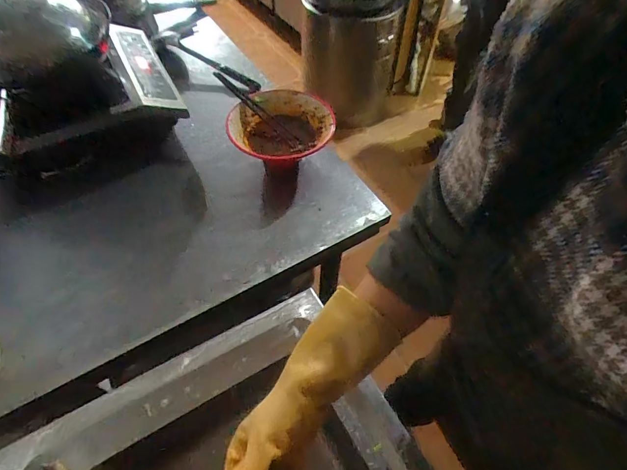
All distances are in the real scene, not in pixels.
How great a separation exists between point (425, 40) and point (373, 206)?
177.4 cm

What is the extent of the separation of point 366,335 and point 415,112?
1.987 m

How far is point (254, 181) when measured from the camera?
2.470 ft

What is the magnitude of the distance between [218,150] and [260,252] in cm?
27.7

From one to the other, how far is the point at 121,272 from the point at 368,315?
40.1cm

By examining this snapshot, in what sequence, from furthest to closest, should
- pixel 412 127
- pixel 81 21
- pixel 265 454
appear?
pixel 412 127, pixel 81 21, pixel 265 454

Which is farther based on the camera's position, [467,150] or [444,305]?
[444,305]

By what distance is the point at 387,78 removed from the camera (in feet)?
6.738

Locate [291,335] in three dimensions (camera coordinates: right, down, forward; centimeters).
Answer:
(-3.3, 15.4, 57.4)

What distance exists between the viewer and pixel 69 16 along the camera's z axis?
0.683 meters

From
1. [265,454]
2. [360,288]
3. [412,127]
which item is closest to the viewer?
[265,454]

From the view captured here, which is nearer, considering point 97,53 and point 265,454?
point 265,454

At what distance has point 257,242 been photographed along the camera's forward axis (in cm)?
64.6

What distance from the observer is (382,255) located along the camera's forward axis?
43.3 centimetres

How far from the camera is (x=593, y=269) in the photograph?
181 millimetres

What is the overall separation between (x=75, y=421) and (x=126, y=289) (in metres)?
0.184

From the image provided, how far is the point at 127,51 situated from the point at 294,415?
849mm

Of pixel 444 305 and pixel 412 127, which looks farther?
pixel 412 127

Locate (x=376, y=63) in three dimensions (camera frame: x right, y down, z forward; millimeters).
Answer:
(322, -874, 1914)

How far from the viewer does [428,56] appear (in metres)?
2.151

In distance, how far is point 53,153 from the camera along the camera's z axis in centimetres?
71.5

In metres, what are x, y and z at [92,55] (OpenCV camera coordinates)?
(-0.435, -0.353, 0.740)

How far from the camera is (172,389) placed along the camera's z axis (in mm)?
524
